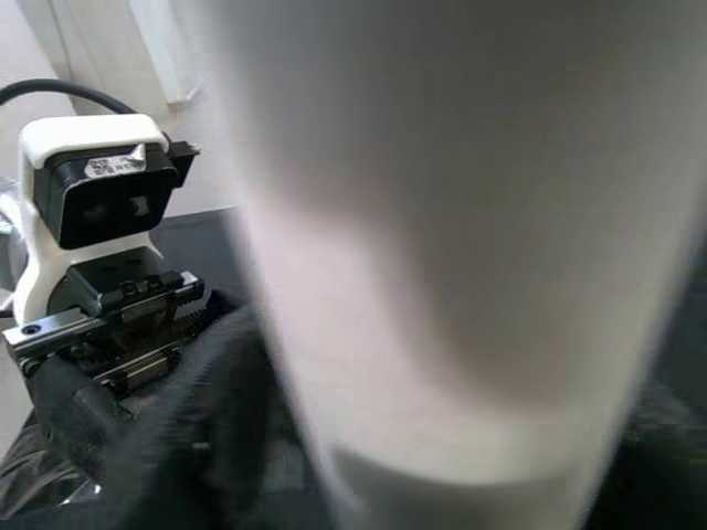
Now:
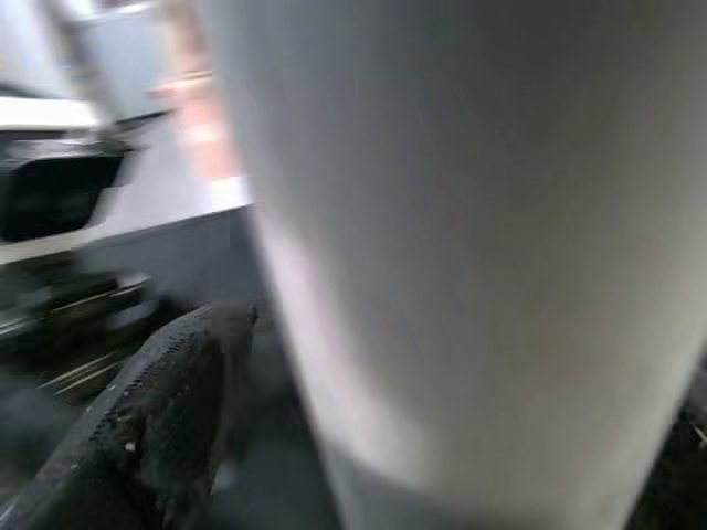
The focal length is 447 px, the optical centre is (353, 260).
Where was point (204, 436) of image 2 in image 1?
on the gripper
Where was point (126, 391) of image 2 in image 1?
on the gripper
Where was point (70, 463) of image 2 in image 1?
on the gripper
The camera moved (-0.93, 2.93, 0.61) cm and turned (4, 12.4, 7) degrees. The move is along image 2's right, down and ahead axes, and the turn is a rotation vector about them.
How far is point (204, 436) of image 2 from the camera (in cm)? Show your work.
Same point in image 1: it moves with the camera, so can't triangulate
Estimated depth ~ 7.0 cm
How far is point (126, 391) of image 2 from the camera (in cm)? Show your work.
Same point in image 1: it moves with the camera, so can't triangulate
Estimated depth ~ 6.2 cm
